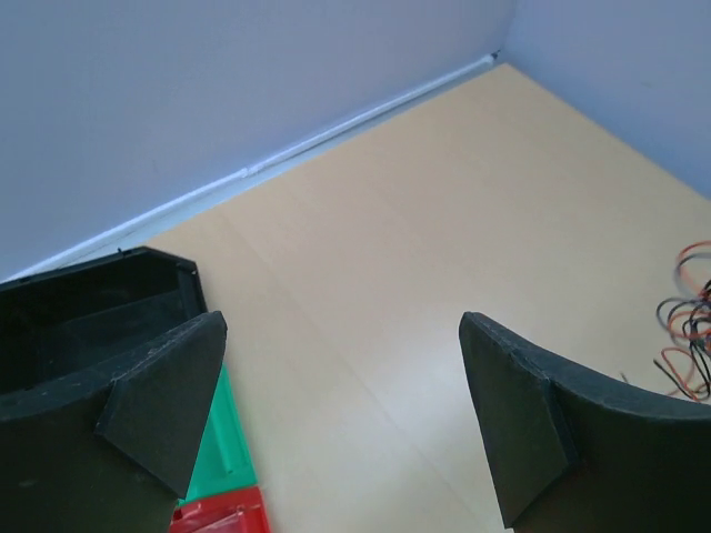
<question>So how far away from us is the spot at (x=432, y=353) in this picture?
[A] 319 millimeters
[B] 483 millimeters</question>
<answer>[B]</answer>
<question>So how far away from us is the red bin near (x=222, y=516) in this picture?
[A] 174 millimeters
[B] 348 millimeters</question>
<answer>[B]</answer>
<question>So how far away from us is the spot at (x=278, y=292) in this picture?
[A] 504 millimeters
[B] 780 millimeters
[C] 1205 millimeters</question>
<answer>[A]</answer>
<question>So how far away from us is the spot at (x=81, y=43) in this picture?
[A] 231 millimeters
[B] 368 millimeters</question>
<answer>[B]</answer>
